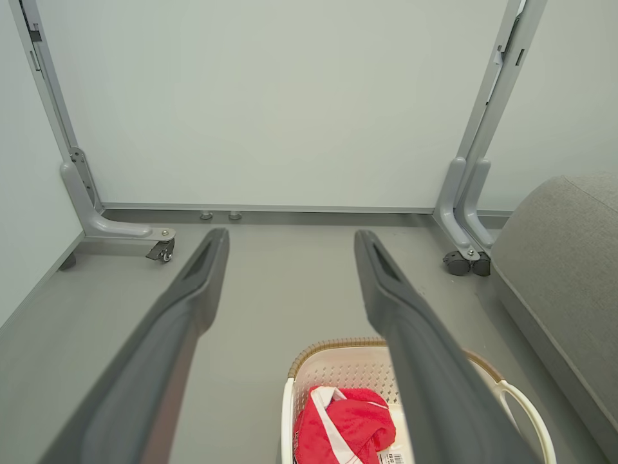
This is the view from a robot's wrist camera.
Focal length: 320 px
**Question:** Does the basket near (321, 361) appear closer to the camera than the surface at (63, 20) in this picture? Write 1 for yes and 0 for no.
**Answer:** 1

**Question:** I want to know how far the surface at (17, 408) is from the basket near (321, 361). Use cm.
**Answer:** 51.7 centimetres

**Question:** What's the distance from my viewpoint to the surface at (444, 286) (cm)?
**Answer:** 79.4 centimetres

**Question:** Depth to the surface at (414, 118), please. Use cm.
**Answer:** 77.1 centimetres

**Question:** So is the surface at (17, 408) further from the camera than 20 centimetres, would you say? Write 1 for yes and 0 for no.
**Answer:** 1

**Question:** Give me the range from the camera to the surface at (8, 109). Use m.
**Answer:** 0.463 metres

